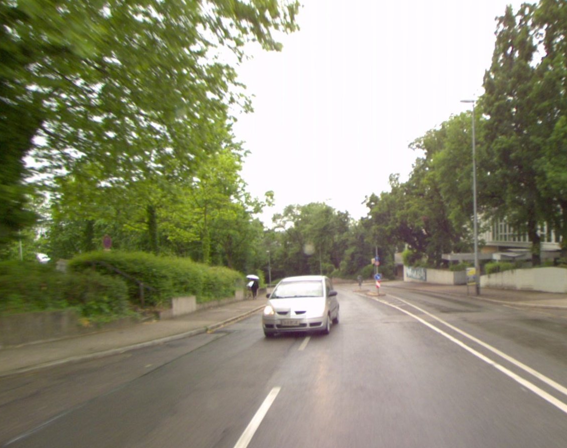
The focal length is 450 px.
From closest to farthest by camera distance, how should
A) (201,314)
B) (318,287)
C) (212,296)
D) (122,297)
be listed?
(318,287) < (122,297) < (201,314) < (212,296)

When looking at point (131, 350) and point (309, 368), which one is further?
point (131, 350)

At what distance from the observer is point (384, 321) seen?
14.6m

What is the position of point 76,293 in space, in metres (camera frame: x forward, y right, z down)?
(13.44, -5.43, 1.98)

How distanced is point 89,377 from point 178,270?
1030 cm

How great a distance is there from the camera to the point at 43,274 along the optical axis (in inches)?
533

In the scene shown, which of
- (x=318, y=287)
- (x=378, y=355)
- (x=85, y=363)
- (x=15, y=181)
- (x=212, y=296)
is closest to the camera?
(x=378, y=355)

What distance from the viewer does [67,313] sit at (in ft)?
40.8

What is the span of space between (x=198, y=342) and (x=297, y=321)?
10.5ft

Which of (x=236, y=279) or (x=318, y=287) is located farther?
(x=236, y=279)

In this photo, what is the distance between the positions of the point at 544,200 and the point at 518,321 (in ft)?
33.5

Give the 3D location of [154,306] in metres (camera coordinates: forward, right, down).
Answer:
(17.45, -4.50, 3.08)

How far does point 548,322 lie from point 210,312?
14.1 metres

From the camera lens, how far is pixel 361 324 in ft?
45.9

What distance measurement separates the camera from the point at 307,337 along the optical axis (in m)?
11.1

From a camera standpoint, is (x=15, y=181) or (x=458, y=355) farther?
(x=15, y=181)

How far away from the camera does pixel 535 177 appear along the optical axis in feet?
61.2

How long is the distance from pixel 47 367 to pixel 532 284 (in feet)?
76.1

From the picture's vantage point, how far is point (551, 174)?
53.9 feet

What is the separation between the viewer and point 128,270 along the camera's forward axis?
17.1 m

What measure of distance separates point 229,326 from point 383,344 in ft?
25.2

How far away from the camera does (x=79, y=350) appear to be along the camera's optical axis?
35.8ft

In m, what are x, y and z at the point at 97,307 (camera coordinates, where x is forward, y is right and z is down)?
(13.89, -5.10, 2.46)
